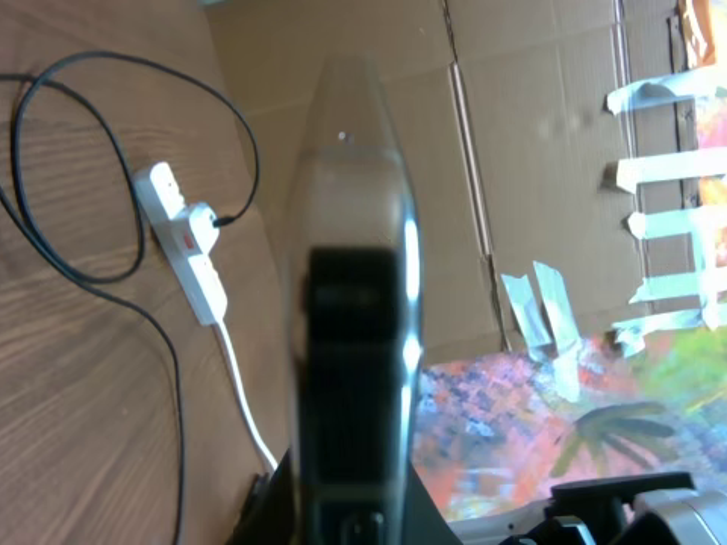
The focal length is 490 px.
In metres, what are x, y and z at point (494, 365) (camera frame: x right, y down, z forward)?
(0.291, 0.207, 1.100)

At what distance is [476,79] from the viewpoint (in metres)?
0.942

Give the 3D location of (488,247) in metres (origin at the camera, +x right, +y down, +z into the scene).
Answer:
(0.259, -0.052, 1.027)

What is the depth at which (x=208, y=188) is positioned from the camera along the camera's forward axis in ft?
2.446

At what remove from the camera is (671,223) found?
39.71 inches

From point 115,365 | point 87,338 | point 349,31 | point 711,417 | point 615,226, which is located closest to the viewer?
point 87,338

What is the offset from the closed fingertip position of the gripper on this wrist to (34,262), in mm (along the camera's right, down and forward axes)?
(-246, -41, 270)

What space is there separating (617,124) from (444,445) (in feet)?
2.572

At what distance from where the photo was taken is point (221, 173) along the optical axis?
2.700 feet

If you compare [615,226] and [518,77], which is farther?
[615,226]

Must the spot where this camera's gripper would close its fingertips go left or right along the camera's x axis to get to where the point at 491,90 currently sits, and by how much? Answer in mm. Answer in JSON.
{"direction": "right", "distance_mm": 248}

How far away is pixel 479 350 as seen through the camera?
3.569ft

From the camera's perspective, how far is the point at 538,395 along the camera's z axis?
3.666ft

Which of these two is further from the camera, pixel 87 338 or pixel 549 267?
pixel 549 267

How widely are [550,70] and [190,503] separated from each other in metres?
0.928

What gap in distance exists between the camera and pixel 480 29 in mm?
919

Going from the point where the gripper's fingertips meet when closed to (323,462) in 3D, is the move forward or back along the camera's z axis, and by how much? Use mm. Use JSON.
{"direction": "back", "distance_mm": 40}

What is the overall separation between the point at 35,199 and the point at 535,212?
0.875 m

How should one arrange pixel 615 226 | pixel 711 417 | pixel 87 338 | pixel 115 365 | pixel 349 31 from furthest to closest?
pixel 711 417, pixel 615 226, pixel 349 31, pixel 115 365, pixel 87 338

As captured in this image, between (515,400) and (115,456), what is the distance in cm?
91.3

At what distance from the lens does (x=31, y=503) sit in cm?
31.8

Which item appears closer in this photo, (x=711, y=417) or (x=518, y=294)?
(x=518, y=294)

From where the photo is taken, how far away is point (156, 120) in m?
0.624

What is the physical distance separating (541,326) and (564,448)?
32.0 centimetres

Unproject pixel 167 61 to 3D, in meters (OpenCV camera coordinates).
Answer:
(-0.281, -0.303, 0.699)

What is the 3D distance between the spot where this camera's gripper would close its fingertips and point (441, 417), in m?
1.099

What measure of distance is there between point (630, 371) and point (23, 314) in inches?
45.00
